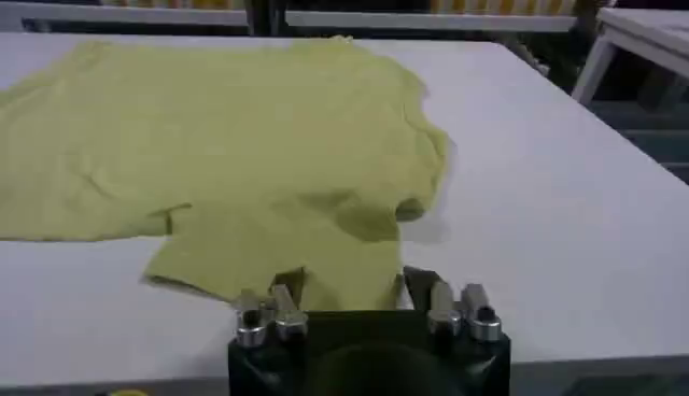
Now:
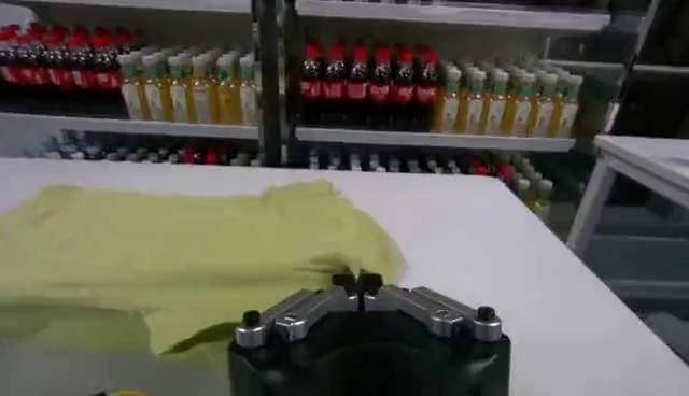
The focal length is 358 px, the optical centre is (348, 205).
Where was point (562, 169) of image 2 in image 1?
[558, 53]
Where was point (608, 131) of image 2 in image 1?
[612, 5]
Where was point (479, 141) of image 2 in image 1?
[476, 21]
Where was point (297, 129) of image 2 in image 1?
[287, 12]
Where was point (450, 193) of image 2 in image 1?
[454, 56]
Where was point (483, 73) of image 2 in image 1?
out of view
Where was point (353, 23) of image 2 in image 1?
out of view
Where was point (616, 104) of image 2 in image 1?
out of view
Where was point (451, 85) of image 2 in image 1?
out of view
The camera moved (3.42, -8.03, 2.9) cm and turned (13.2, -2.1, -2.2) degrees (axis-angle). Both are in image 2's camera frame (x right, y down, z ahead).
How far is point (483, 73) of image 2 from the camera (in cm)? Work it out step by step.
In image 1: out of view, so can't triangulate
Depth by eye ≈ 105.4 cm
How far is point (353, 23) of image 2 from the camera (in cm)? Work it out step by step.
In image 1: out of view, so can't triangulate
Depth by eye ≈ 125.1 cm
